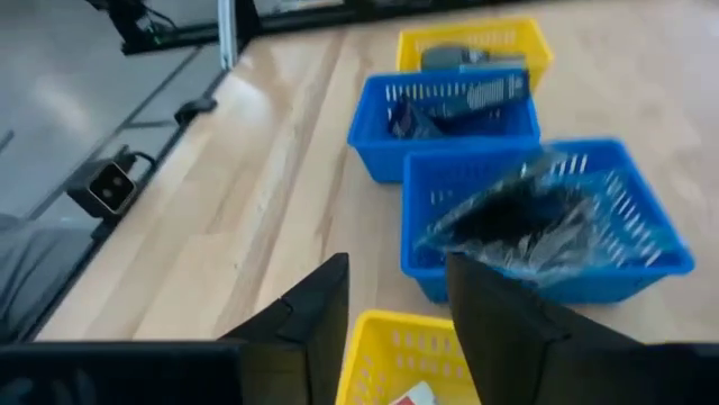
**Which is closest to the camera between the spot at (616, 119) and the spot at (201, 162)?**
spot at (616, 119)

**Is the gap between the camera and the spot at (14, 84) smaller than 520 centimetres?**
yes

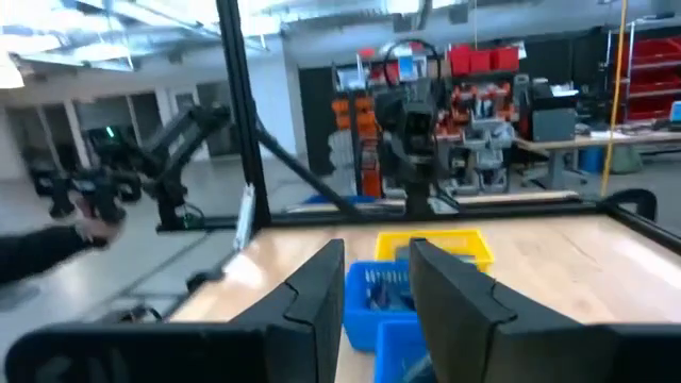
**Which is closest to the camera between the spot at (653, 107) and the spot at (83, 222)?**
spot at (83, 222)

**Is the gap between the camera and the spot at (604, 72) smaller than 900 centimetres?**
yes

